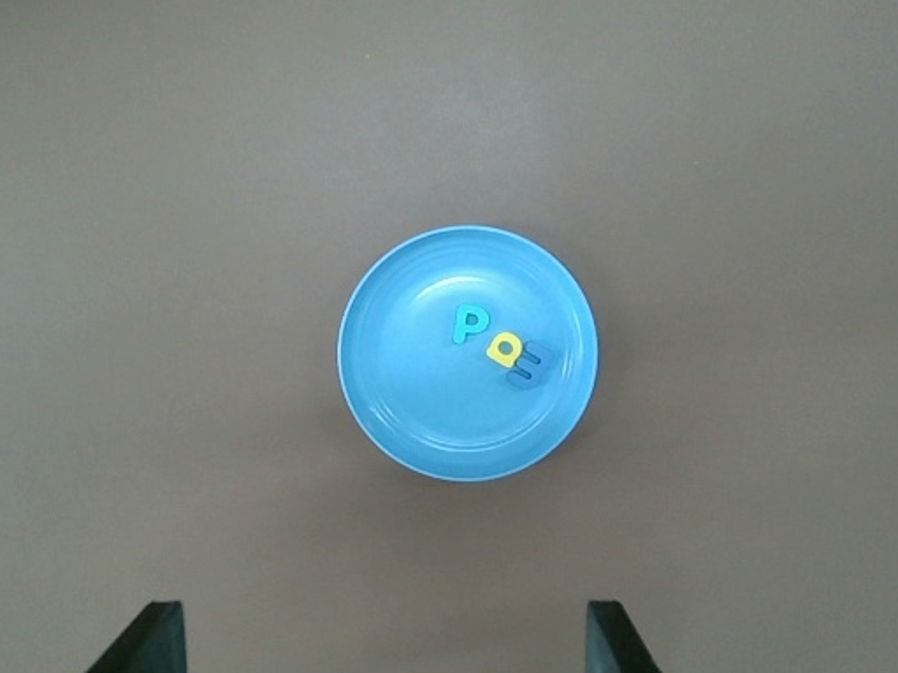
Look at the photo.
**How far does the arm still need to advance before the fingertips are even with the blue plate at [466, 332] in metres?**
0.374 m

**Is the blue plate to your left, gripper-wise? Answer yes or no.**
no

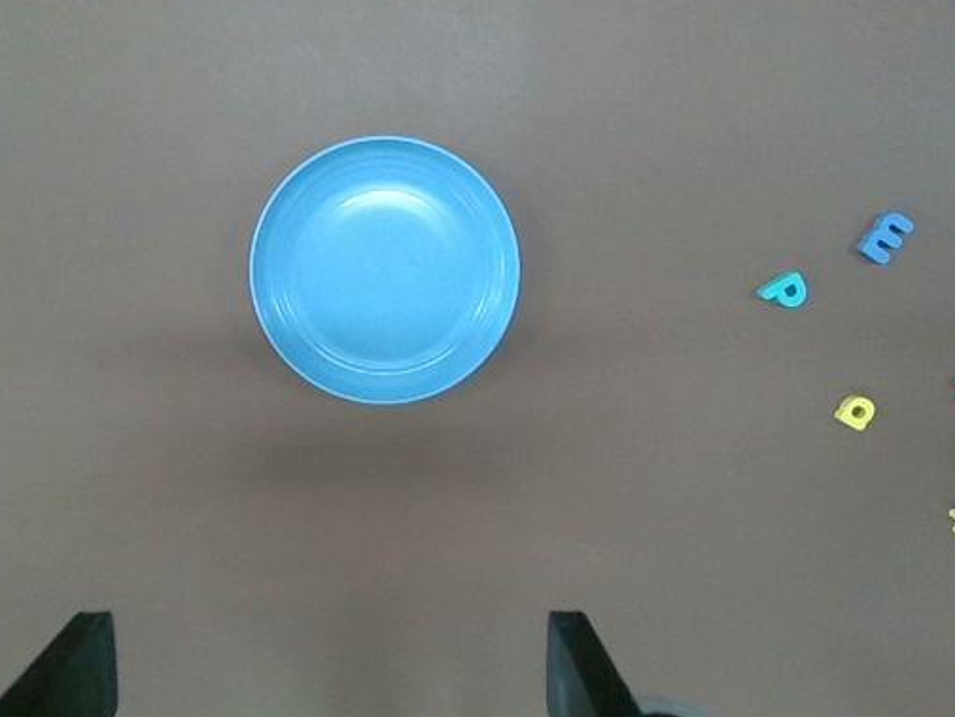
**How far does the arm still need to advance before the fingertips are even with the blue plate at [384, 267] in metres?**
0.400 m

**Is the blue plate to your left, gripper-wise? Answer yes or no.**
no

